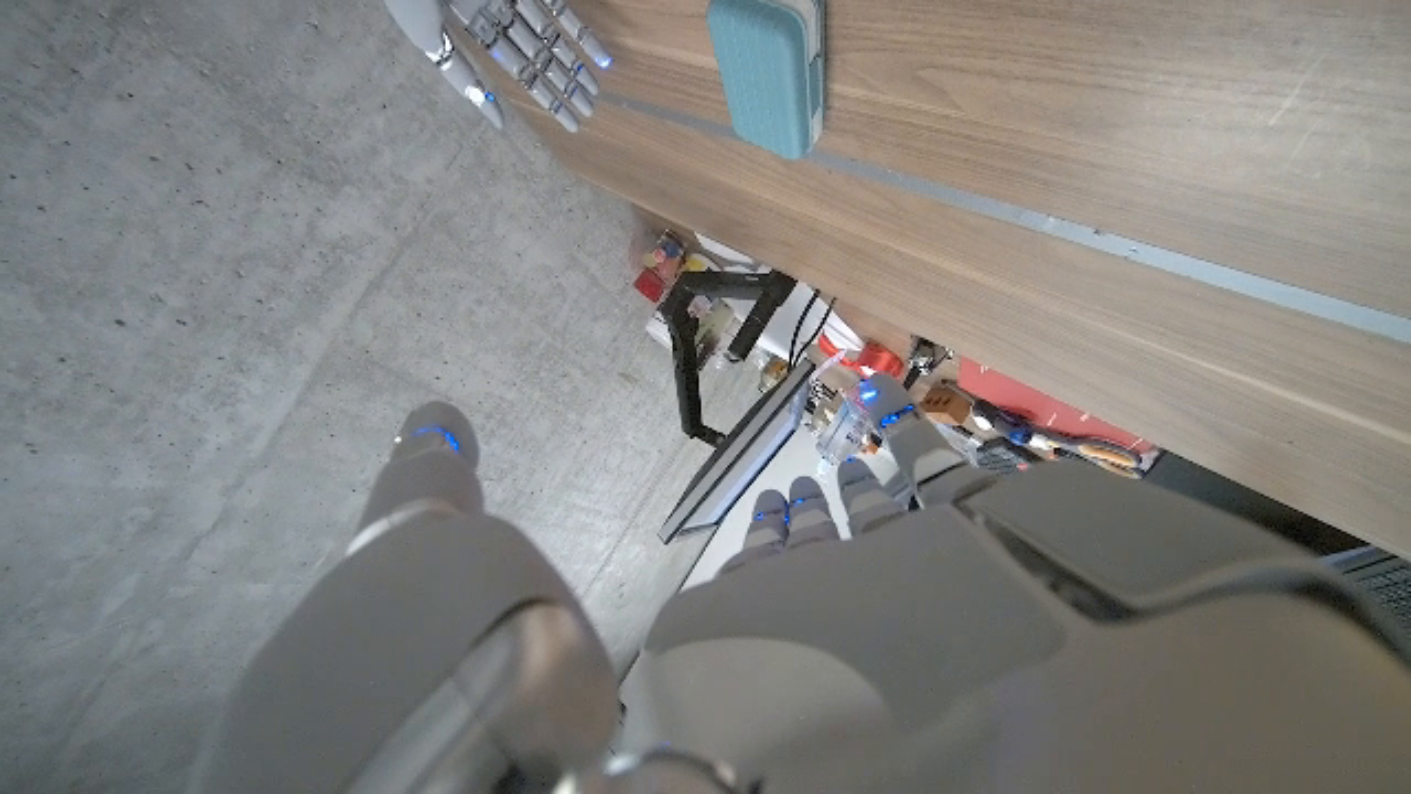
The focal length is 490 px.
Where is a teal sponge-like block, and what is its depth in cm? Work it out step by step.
Location: (768, 65)
Edges: (722, 79), (823, 79)
Size in the image = 823 - 722 = 101 px
True size: about 7.7 cm
Depth = focal length * true size / size in the image = 490 * 7.7 / 101 = 37.4 cm
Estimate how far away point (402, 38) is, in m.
0.745
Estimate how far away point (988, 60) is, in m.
0.291
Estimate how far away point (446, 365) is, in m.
1.034
